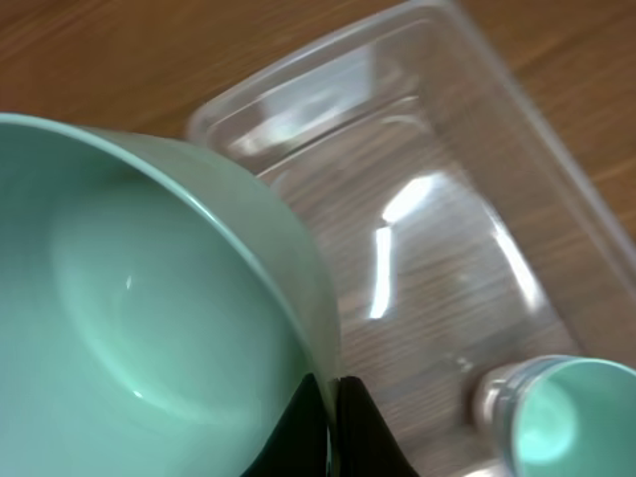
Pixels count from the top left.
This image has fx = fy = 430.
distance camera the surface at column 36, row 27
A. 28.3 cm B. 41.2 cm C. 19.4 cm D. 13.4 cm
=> B
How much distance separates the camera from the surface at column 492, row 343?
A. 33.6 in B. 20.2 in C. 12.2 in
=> C
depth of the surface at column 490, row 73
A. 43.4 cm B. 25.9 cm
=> B
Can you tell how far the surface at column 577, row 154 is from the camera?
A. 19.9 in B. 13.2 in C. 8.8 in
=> B
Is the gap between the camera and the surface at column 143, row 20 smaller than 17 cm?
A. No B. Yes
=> A
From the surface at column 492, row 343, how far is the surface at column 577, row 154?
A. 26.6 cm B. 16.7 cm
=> B
